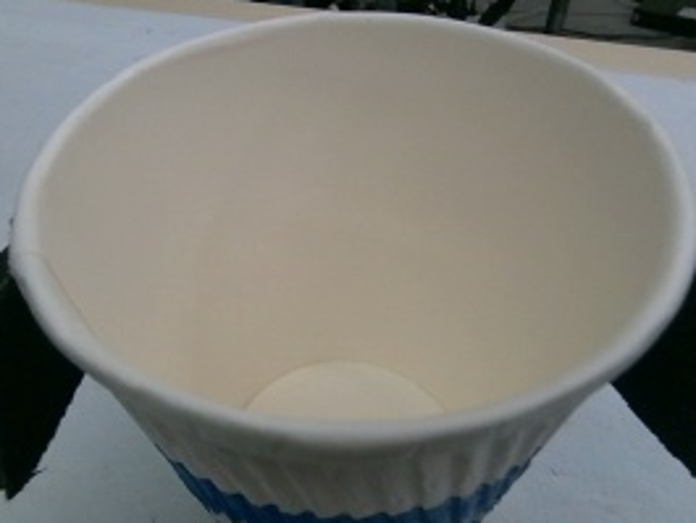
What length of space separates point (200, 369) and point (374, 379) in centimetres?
4.5

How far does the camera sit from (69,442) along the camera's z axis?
13.8cm

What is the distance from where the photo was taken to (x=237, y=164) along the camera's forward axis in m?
0.095

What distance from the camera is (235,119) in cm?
9.1

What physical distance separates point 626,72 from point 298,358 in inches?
9.04

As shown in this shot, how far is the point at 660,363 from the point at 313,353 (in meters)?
0.070

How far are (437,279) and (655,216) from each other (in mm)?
47

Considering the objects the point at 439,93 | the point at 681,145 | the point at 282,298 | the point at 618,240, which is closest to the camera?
the point at 618,240

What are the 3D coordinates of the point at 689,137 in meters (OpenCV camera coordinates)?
(0.132, -0.048, 0.235)

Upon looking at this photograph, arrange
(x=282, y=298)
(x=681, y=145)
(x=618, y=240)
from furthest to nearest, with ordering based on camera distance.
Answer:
(x=681, y=145), (x=282, y=298), (x=618, y=240)

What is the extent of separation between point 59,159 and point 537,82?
67 mm

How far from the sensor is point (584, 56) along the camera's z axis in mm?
291

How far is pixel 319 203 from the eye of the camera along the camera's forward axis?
4.13 inches

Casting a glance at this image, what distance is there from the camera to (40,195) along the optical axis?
0.206ft

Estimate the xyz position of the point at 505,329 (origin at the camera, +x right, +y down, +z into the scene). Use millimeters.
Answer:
(26, 11, 100)

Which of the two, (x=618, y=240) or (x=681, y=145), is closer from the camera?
(x=618, y=240)

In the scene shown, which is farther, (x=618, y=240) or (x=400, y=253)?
(x=400, y=253)

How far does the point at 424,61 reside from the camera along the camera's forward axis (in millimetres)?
93

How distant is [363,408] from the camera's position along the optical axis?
125 millimetres

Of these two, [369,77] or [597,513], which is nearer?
[369,77]

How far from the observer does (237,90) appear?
0.295ft

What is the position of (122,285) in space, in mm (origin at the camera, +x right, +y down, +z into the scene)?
(-31, 3, 76)
